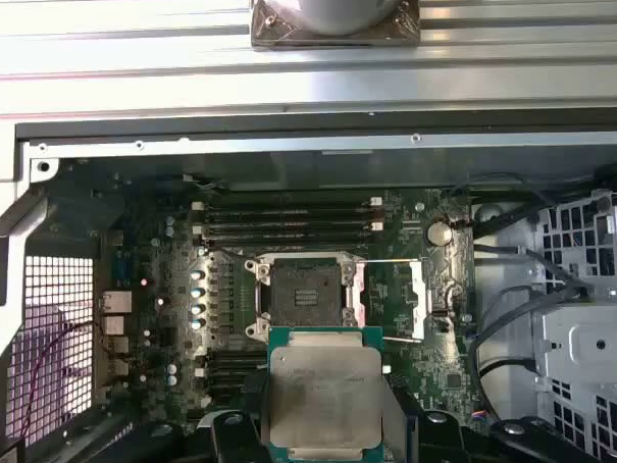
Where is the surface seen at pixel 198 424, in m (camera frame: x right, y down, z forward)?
(-0.088, 0.155, 0.320)

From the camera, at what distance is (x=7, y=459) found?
202 millimetres

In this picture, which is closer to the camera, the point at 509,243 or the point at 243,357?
the point at 243,357

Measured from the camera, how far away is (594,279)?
0.288 m

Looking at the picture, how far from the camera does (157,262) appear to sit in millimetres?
344

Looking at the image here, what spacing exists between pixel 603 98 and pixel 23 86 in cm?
53.8

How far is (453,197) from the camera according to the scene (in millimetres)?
348

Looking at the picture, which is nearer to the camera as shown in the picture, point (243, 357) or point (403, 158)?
point (403, 158)

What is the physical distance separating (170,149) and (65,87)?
26.0 cm

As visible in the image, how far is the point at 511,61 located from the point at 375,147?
10.51 inches

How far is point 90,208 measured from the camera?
26.2 cm

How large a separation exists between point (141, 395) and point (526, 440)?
31.5 cm

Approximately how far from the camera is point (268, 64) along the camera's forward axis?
0.386 metres

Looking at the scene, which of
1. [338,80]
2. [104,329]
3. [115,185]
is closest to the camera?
[115,185]

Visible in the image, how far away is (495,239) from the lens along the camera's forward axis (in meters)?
0.362

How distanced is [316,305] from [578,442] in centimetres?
22.4

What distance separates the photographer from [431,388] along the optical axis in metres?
0.335

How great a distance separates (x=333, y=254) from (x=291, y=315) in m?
0.062

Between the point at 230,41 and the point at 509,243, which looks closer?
the point at 509,243

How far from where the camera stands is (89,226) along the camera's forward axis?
0.272 meters

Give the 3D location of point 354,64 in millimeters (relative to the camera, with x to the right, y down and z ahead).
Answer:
(43, -158, 384)

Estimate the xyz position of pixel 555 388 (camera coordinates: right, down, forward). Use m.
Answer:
(0.205, 0.130, 0.335)

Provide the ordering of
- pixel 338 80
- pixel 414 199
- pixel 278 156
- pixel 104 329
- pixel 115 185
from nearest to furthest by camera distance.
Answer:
pixel 278 156 → pixel 115 185 → pixel 104 329 → pixel 414 199 → pixel 338 80
